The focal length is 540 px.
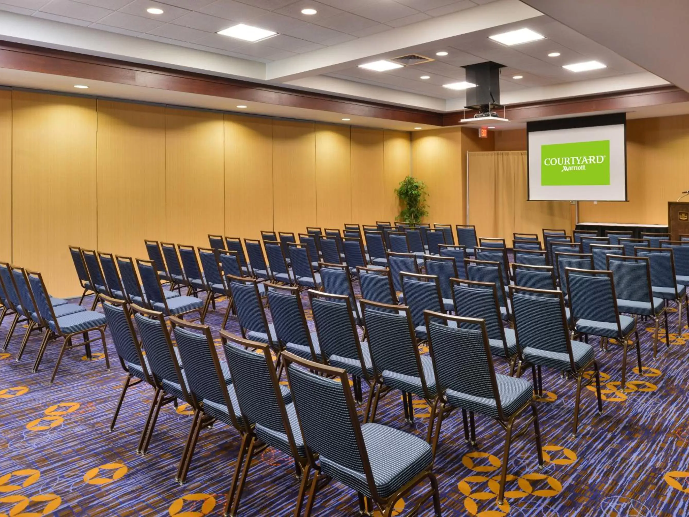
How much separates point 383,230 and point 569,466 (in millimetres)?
6370

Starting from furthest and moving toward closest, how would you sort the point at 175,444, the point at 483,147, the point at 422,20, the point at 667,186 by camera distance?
the point at 483,147, the point at 667,186, the point at 422,20, the point at 175,444

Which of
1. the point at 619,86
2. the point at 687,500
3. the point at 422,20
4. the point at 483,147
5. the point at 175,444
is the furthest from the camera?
the point at 483,147

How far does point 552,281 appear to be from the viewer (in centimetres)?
492

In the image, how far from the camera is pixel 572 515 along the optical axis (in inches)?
109

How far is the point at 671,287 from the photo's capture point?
239 inches

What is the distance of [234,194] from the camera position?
1154cm

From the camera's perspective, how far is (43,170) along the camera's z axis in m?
8.82

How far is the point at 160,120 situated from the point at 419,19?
549 cm

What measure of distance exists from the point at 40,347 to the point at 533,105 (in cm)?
1157

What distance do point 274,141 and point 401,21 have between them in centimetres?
568

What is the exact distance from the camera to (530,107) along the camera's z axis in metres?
13.1

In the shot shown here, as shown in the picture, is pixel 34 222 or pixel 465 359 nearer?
pixel 465 359

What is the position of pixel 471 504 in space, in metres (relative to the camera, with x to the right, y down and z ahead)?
(0.68, 1.32, 2.89)

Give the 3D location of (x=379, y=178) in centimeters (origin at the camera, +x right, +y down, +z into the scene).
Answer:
(96, -221, 1493)

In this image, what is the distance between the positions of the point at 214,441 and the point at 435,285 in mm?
1985

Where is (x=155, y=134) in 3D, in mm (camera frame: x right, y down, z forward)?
(-3532, -2321, 10170)

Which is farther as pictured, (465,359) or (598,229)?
(598,229)

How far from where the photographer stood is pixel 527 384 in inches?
128

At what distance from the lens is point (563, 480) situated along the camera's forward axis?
3118 mm

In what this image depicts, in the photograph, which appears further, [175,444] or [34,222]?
[34,222]

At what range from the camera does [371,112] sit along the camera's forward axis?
12569mm

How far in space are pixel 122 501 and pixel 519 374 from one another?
2.80 meters
